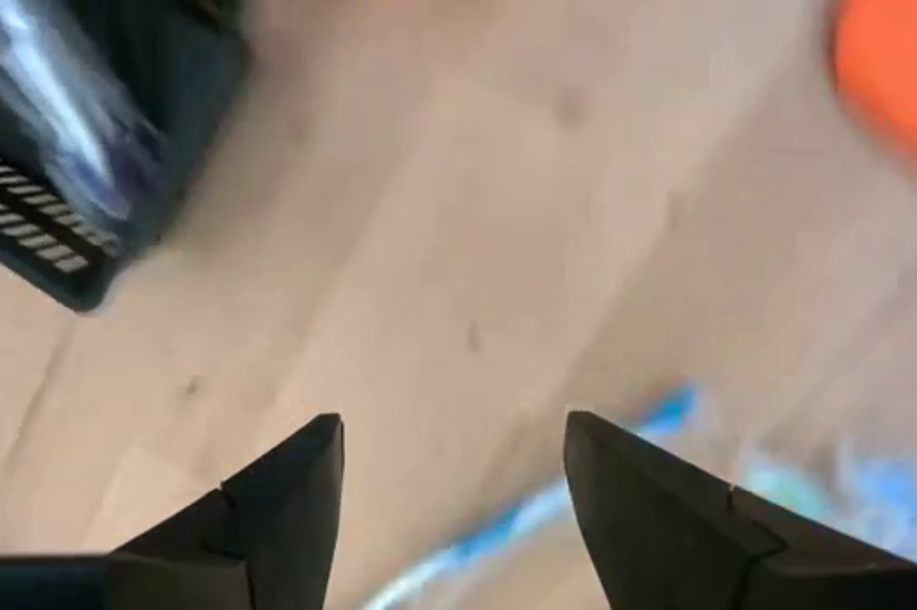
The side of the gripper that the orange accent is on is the right.
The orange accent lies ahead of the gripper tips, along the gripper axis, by 0.106 m.
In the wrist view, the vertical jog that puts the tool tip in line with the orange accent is 0.080 m up.
